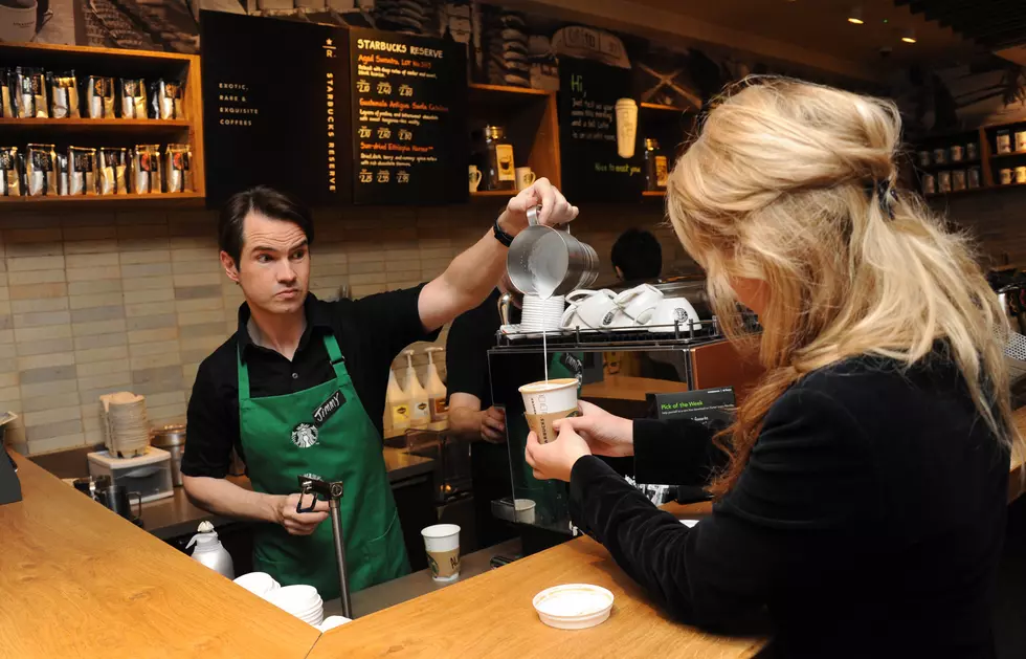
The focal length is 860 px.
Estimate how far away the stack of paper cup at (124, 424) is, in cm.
314.5
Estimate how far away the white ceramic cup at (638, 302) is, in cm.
185.9
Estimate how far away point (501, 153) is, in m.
4.379
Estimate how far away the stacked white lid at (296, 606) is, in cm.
147.5
